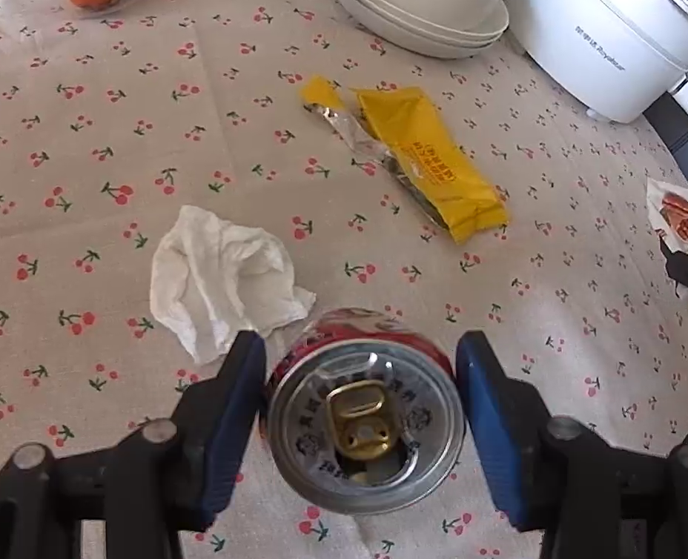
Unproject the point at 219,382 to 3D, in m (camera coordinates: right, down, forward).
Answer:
(-0.028, 0.024, 0.100)

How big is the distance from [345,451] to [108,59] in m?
0.287

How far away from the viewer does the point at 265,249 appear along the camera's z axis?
215 mm

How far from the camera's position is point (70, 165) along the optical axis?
0.217 meters

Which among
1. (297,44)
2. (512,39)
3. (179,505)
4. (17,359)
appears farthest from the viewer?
(512,39)

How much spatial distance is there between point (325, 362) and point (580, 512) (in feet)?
0.221

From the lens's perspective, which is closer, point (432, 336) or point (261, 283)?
point (261, 283)

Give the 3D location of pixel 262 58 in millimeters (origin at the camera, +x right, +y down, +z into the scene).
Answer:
(-60, -156, 295)

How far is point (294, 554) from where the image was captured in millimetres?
184

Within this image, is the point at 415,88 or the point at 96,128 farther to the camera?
the point at 415,88

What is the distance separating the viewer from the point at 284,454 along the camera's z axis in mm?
106

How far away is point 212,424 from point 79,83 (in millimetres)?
258

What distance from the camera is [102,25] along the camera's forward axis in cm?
26.0

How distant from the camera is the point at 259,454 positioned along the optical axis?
7.85 inches

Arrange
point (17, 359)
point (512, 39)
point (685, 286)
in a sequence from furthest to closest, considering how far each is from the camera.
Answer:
1. point (512, 39)
2. point (685, 286)
3. point (17, 359)

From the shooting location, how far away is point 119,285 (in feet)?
0.675

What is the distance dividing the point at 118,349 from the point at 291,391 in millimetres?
127

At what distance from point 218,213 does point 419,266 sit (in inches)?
4.77

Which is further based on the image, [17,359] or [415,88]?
[415,88]

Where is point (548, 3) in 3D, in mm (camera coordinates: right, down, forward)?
(208, -274, 364)

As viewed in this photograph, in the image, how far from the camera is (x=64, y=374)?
0.180m

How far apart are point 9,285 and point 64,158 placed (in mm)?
80

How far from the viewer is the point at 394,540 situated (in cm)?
20.0
